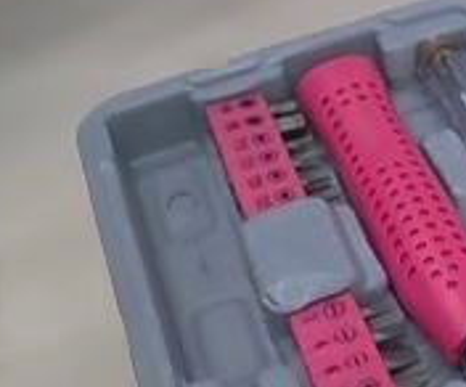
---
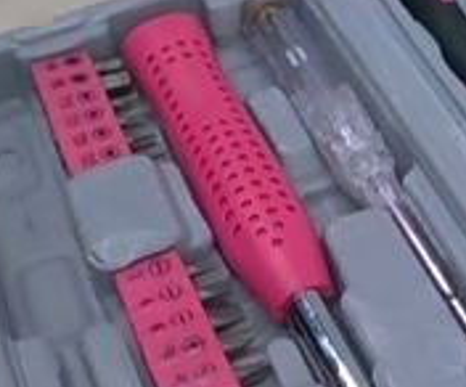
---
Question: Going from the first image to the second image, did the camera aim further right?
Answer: Yes

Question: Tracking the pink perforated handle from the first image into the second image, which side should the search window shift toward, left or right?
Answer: Left

